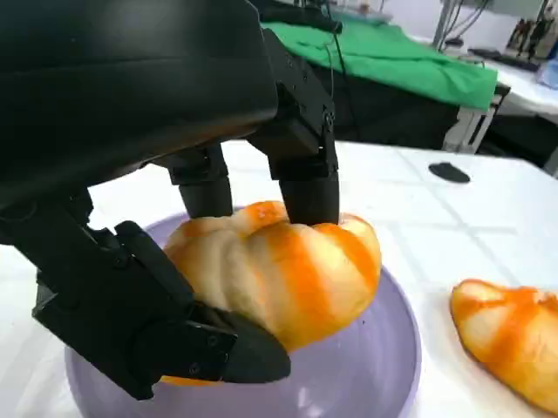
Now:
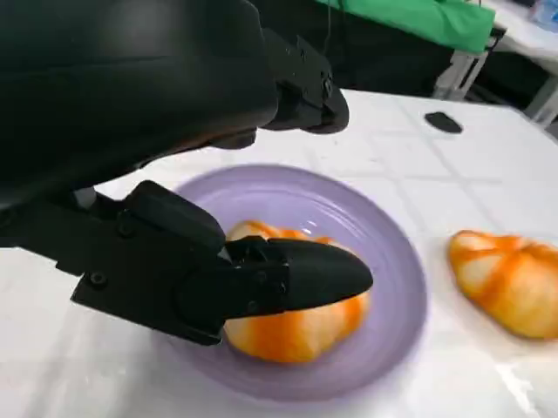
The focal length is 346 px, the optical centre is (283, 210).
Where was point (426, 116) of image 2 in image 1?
[430, 166]
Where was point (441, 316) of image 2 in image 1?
[439, 377]
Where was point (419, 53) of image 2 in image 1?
[424, 111]
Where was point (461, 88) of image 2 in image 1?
[471, 144]
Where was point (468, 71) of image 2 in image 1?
[476, 128]
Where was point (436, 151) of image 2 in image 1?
[440, 200]
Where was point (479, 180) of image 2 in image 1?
[489, 230]
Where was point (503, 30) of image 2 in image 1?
[508, 89]
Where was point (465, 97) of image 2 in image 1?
[476, 153]
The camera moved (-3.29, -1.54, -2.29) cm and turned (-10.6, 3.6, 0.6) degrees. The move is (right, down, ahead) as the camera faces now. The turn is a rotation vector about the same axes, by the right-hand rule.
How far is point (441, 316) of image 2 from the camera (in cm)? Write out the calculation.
Match in image 1: (439, 377)
Lens distortion: small
Without the rotation = (439, 377) rotated by (10.6, -3.6, -0.6) degrees = (406, 299)
Shift in x = 406 - 441 = -35 px
Pixels from centre = 406 - 283 = 123 px
Depth = (focal length * move right - pixels from centre * move ahead) / shift = (346 * (-3.29) - 123 * (-2.29)) / (-35) = (-1138.34 - (-281.67)) / (-35) = -856.67 / (-35) = 24.5 cm
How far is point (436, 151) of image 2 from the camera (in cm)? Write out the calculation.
Match in image 1: (440, 200)
Lens distortion: small
Without the rotation = (440, 200) rotated by (10.6, -3.6, -0.6) degrees = (417, 134)
Shift in x = 417 - 436 = -19 px
Pixels from centre = 417 - 283 = 134 px
Depth = (focal length * move right - pixels from centre * move ahead) / shift = (346 * (-3.29) - 134 * (-2.29)) / (-19) = (-1138.34 - (-306.86)) / (-19) = -831.48 / (-19) = 43.8 cm
